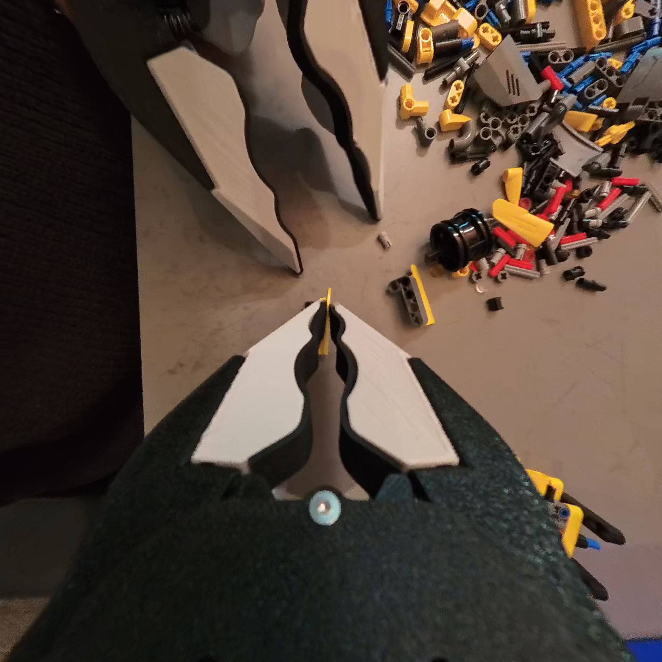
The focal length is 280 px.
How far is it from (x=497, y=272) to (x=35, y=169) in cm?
25.6

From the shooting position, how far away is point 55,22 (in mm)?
141

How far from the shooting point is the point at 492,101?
0.551 ft

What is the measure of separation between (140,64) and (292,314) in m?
0.121

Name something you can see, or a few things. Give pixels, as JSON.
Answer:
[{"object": "thin yellow panel", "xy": [327, 328]}]

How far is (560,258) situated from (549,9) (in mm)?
154

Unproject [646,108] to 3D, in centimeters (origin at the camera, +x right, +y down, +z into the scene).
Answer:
(19.3, -13.6, 17.0)

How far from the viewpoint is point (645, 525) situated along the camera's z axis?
191 mm

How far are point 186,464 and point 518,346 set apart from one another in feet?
0.649

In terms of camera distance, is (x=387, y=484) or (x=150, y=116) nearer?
(x=387, y=484)

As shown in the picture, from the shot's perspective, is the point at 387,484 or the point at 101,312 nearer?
the point at 387,484

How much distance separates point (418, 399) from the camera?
0.262 feet

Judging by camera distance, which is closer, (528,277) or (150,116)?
(150,116)

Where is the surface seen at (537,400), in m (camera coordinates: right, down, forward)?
(0.138, 0.046, 0.185)

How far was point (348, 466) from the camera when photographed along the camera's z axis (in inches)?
3.15

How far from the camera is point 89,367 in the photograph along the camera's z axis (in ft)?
0.556

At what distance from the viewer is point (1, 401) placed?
0.149 meters

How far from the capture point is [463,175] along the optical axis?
0.177 meters
